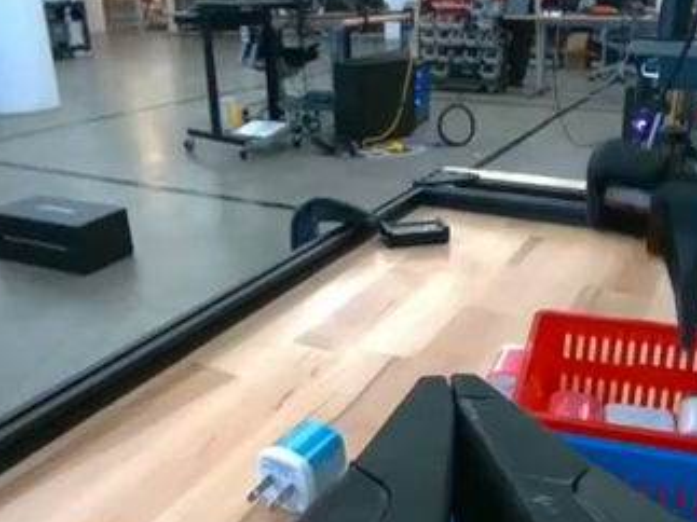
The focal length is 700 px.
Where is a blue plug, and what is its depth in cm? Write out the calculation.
Position in the image: (301, 466)
Opposite edges: (264, 498), (338, 432)
Size in pixels = sqrt((338 - 264)**2 + (498 - 432)**2) = 99 px
Real size ~ 4.7 cm
Depth = focal length * real size / size in pixels = 700 * 4.7 / 99 = 33.2 cm
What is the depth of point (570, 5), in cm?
489.8
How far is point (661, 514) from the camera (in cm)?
6.4
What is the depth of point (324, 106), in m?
4.48
